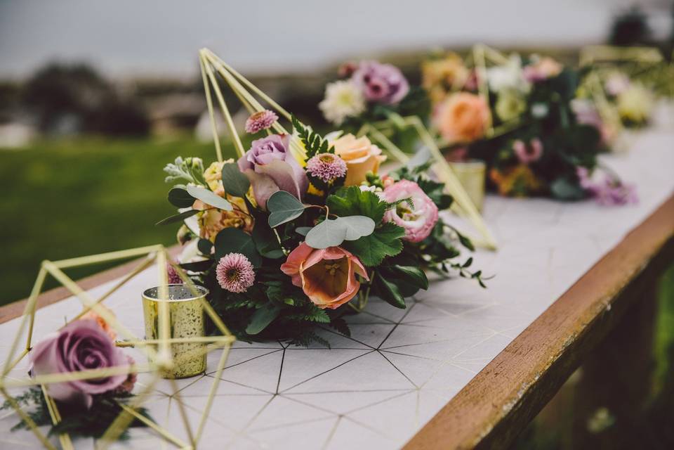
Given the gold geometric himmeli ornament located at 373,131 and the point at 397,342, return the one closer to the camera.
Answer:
the point at 397,342
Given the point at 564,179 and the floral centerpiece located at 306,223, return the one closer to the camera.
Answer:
the floral centerpiece located at 306,223
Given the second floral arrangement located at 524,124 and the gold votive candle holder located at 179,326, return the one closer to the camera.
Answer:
the gold votive candle holder
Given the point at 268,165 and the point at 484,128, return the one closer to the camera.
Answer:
the point at 268,165
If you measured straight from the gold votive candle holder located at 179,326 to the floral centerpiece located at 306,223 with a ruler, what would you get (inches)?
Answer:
6 inches
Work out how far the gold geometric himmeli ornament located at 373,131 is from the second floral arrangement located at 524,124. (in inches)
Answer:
12 inches
